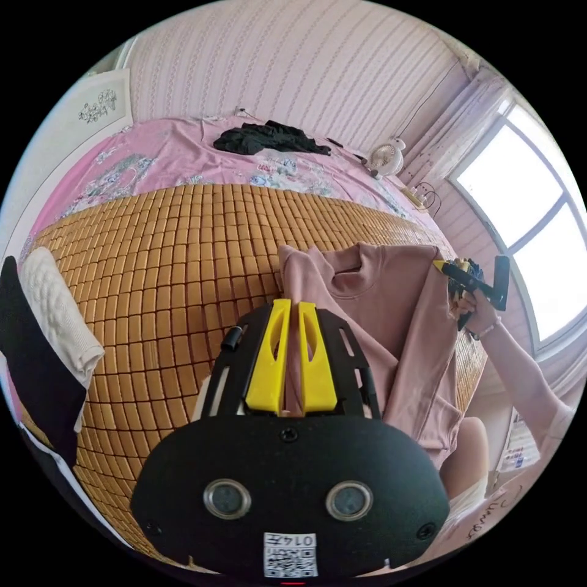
point x=173, y=419 camera depth: 181 millimetres.
depth of point x=348, y=166: 895 millimetres.
point-to-point distance point x=394, y=210–point x=164, y=189: 1077 millimetres.
which farther point x=163, y=250 vs point x=394, y=210: Point x=394, y=210.
3D distance between point x=163, y=250 and point x=348, y=166: 1157 millimetres.
point x=330, y=215 distance to camera: 528 millimetres.
